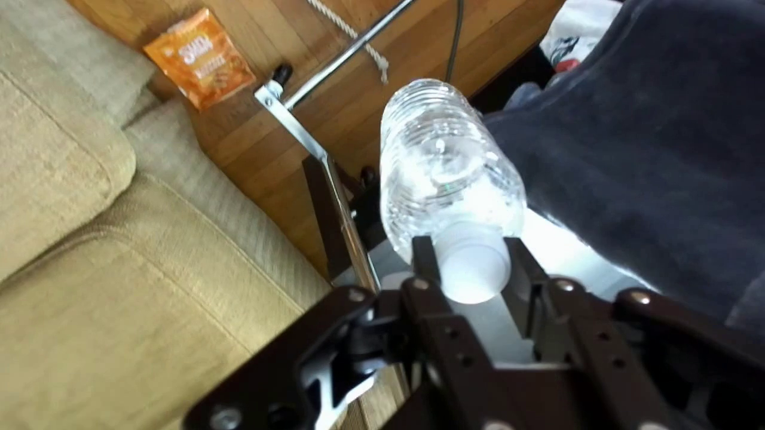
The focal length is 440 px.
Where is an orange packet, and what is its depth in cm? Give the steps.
Position in the image: (203, 59)
Opposite edges: (172, 82), (232, 41)
Size in the image = sqrt((232 - 172)^2 + (82 - 41)^2) = 73 px
Physical size ≈ 13.6 cm
Depth = focal length * physical size / size in the image = 440 * 13.6 / 73 = 82.0 cm
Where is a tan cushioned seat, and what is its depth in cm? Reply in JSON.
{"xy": [119, 286], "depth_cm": 52.2}
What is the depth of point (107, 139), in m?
0.500
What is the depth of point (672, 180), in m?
0.284
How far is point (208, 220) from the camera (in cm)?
64.1
